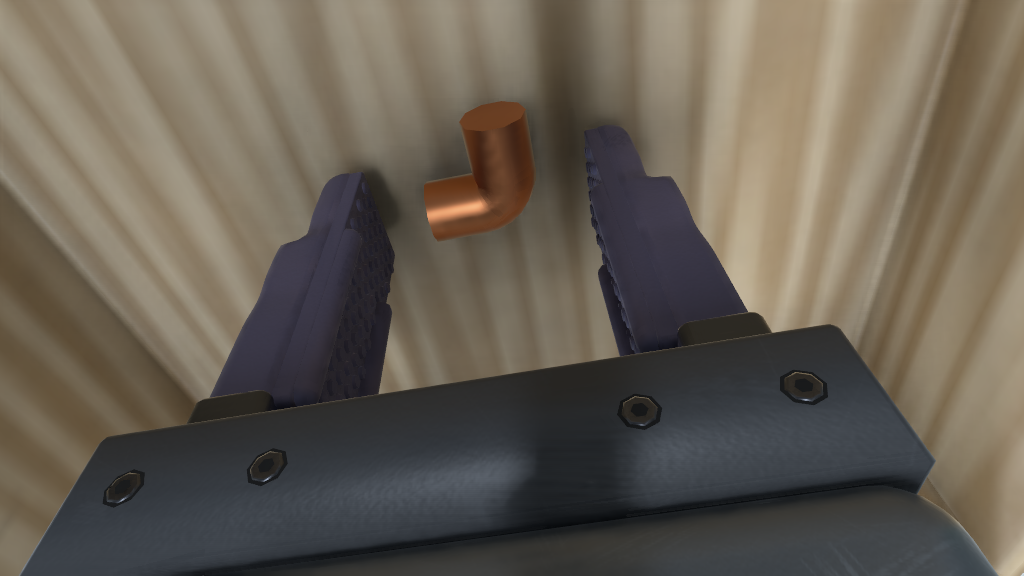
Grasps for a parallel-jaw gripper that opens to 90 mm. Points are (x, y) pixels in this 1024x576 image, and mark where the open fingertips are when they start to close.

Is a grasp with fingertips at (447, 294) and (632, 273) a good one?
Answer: No

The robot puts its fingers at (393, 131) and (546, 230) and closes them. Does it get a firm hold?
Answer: Yes

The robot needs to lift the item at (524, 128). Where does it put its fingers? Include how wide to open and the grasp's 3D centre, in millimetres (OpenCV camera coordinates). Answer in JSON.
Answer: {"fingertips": [[382, 166], [573, 164]], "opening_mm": 52, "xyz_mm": [-9, -34, 153]}

